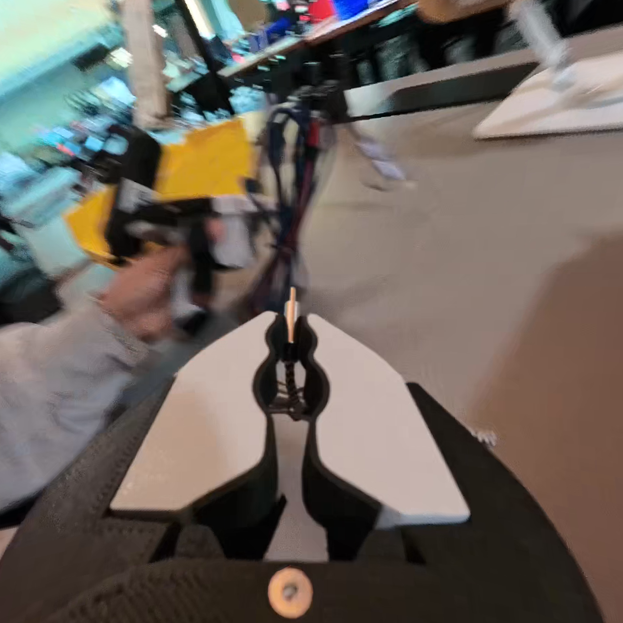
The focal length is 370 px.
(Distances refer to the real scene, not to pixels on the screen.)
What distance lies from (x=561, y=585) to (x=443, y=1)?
0.495m

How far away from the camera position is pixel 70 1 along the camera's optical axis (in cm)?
508.8

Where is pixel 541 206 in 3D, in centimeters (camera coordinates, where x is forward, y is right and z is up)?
(32.5, 18.9, 8.4)

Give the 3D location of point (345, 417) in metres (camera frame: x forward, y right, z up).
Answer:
(0.083, 0.007, -0.025)

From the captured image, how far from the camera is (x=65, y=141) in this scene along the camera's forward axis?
4656 mm

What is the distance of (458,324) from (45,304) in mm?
1117

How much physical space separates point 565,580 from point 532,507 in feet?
0.040

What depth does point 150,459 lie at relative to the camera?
2.73 inches

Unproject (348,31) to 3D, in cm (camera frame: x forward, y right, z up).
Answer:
(210.7, 18.1, 147.3)

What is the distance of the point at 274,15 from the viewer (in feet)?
12.380

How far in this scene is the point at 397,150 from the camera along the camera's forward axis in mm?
529

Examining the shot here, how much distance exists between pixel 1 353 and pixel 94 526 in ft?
1.134

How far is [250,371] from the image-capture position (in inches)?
3.80

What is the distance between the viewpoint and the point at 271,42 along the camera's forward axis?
3.012m

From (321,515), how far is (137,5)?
1457 millimetres

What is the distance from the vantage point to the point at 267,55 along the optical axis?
8.096 feet

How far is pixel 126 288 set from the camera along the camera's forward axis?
0.309 meters
